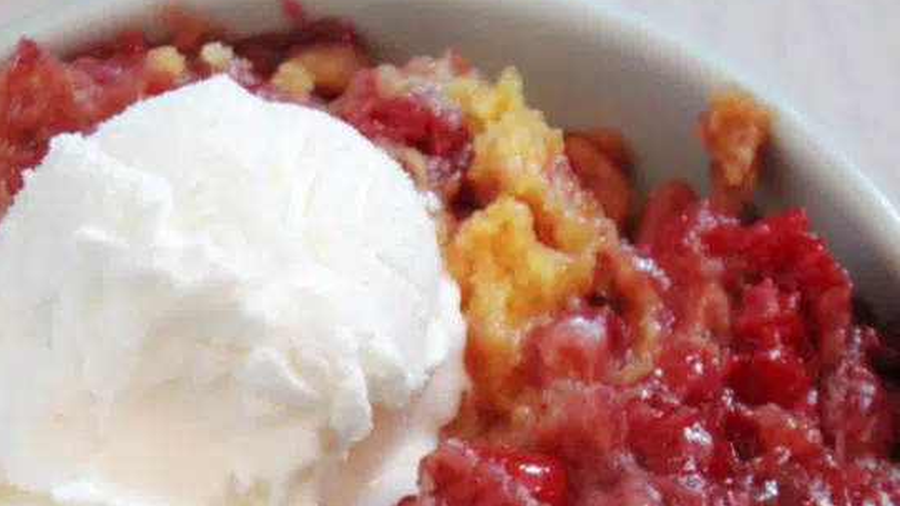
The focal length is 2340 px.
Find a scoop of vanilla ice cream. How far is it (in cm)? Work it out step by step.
Position in the image: (205, 321)
Edges: (0, 470), (399, 166)
Apparent size = sqrt((399 - 0)^2 + (470 - 166)^2) = 502 px
Actual size: about 5.0 cm
Distance from the camera = focal length * actual size / apparent size = 2340 * 5.0 / 502 = 23.3 cm
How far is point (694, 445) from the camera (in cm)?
24.0
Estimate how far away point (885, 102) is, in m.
0.302
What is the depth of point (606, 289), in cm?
26.1
